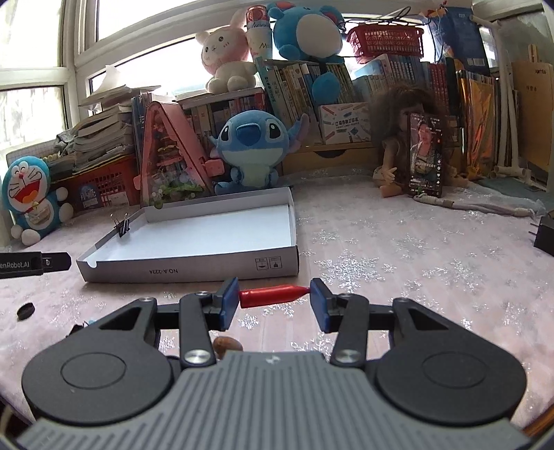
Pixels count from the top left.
The camera sees pixel (134, 223) at a depth of 440 mm.
The z-distance from the camera to pixel (315, 53) is 568 mm.
The straight-line distance between pixel (491, 255) and pixel (301, 138) is 440 mm.
Measured from the camera, pixel (443, 145) is 420 mm away.
The camera is separated from pixel (491, 255) by 227 mm.
Pixel (301, 138) sits 548 mm from the camera.
